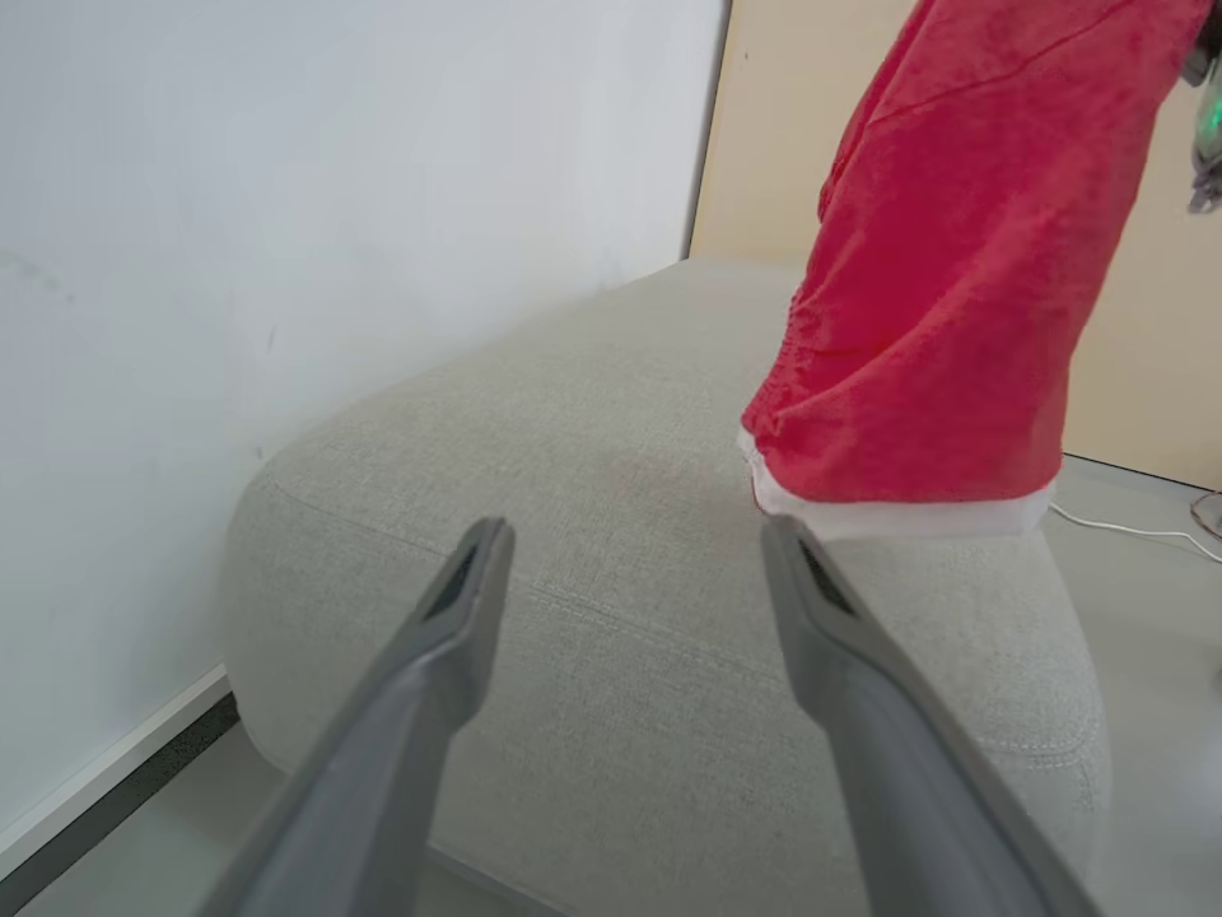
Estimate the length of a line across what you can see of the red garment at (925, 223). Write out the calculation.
Physical size ≈ 10.3 cm
Edges: (822, 190), (1101, 280)
Size in the image = √((1101 - 822)² + (280 - 190)²) = 293 px
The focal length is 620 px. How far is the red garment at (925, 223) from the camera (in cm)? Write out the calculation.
Depth = focal length × physical size / size in the image = 620 × 10.3 / 293 = 21.8 cm
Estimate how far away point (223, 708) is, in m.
0.570
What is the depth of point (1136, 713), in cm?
75.4
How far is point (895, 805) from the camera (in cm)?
6.4
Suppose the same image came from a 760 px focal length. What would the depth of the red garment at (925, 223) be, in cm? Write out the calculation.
Depth = focal length × physical size / size in the image = 760 × 10.3 / 293 = 26.7 cm
